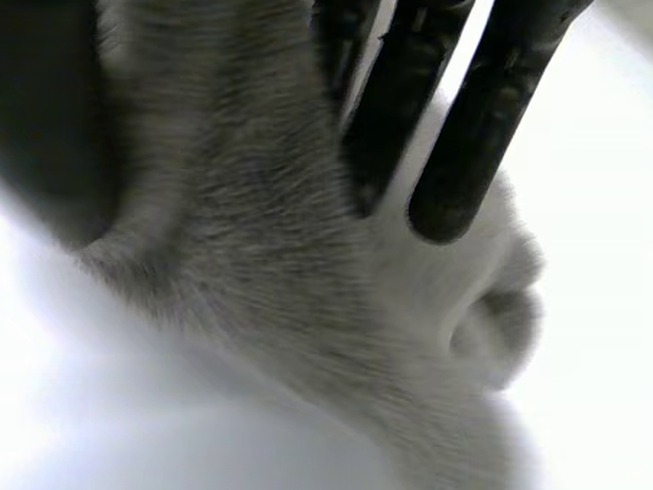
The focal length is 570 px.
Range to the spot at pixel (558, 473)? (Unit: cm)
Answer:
Its depth is about 35.0 centimetres.
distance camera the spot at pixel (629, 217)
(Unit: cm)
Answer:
About 48.9 centimetres.
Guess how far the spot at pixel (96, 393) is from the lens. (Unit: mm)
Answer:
It's roughly 296 millimetres from the lens.
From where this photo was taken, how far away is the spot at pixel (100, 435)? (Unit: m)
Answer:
0.287 metres, roughly.
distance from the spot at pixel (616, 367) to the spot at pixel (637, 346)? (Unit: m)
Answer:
Somewhere around 0.029 metres.
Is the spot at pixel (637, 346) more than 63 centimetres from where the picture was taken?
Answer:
no
